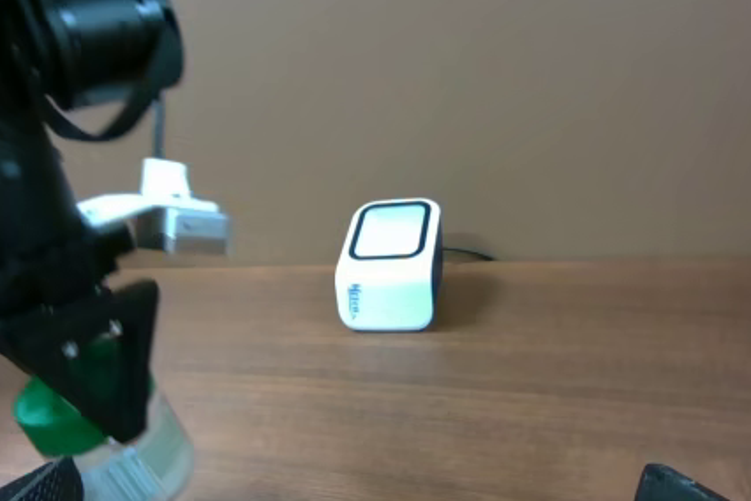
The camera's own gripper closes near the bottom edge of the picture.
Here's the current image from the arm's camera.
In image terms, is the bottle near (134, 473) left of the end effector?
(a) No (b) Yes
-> (b) Yes
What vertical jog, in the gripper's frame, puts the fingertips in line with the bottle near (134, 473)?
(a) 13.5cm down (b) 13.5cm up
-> (a) 13.5cm down
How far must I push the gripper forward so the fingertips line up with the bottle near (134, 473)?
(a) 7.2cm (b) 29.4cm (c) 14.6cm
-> (c) 14.6cm
